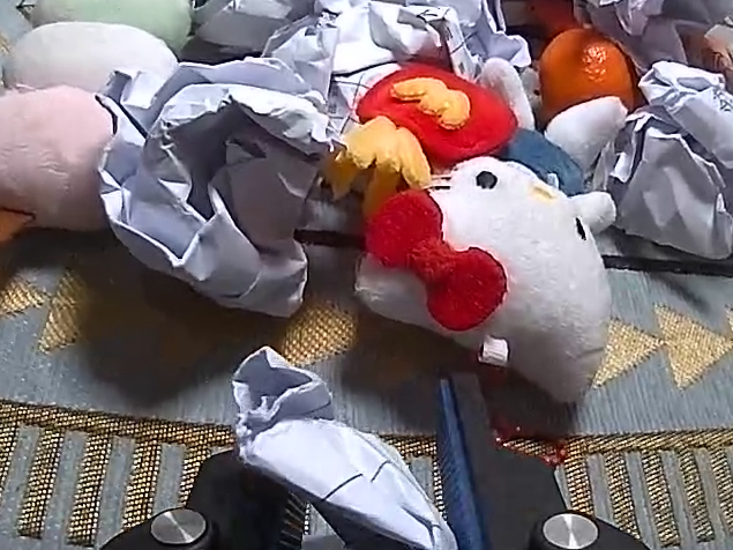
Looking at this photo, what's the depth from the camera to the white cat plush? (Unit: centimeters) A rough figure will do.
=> 14cm
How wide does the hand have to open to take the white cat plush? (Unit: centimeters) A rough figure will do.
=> 6cm
